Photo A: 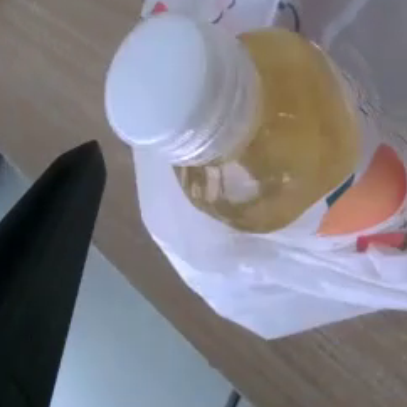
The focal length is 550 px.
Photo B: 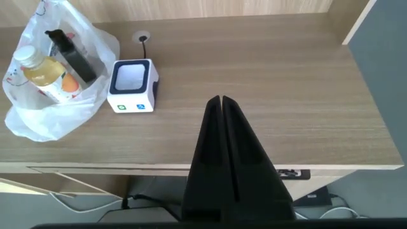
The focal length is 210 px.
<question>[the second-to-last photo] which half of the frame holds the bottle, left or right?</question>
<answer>Right</answer>
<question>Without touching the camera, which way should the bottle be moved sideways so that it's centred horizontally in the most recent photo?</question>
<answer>Right</answer>
